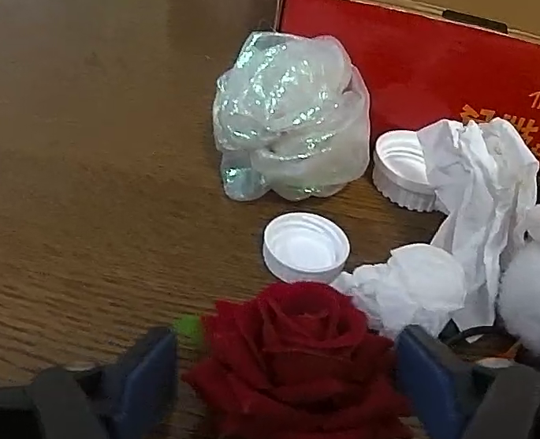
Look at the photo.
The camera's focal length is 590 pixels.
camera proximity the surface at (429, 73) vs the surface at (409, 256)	The surface at (409, 256)
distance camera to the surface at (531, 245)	18.0 centimetres
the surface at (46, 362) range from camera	16.7 centimetres
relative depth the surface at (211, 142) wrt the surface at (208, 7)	-12.3 centimetres
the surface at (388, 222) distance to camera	24.1 centimetres
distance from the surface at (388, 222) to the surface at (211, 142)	8.8 centimetres
